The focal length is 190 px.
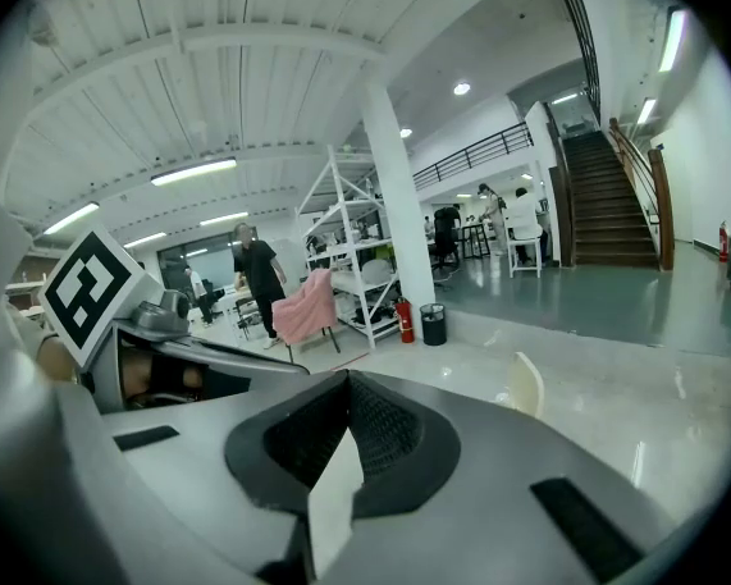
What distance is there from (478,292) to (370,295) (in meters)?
1.22

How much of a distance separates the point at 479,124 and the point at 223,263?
9.16 meters

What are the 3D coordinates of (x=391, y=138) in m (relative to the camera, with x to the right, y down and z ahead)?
(0.265, -1.440, 1.511)

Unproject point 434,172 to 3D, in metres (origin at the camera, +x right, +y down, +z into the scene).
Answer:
(2.928, -4.901, 6.947)

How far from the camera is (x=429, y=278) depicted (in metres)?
1.82

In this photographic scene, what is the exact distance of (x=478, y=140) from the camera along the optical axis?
5.04 m

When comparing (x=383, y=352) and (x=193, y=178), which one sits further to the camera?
(x=193, y=178)

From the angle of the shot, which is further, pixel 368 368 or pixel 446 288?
pixel 446 288

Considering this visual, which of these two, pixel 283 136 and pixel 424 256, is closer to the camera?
pixel 424 256

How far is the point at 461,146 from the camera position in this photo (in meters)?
5.61

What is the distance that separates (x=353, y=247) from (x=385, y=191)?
64.5 centimetres

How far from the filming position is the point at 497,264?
283.3 cm

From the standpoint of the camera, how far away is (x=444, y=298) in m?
1.97

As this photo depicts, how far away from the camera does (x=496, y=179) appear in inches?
218.86

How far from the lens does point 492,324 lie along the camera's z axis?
1.35 metres

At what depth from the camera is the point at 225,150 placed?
1.91 metres

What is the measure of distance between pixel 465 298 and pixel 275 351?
2.21 m
